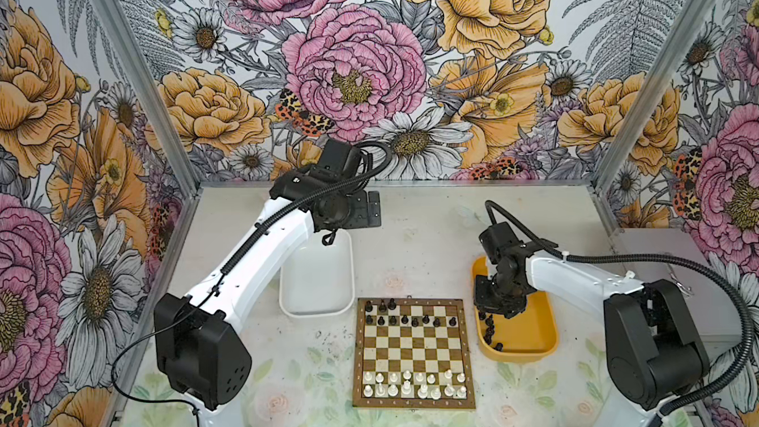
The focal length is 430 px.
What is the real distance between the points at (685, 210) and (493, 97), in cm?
50.3
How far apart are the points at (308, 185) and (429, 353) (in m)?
0.491
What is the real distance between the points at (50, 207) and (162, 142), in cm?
41.9
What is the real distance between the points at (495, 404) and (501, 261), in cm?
31.6
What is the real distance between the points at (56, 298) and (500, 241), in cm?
79.6
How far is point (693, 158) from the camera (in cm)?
93.3
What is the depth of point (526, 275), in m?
0.696
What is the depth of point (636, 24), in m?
0.943
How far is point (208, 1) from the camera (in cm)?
90.0
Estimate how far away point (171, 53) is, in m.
0.988
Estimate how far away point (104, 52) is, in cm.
90.4
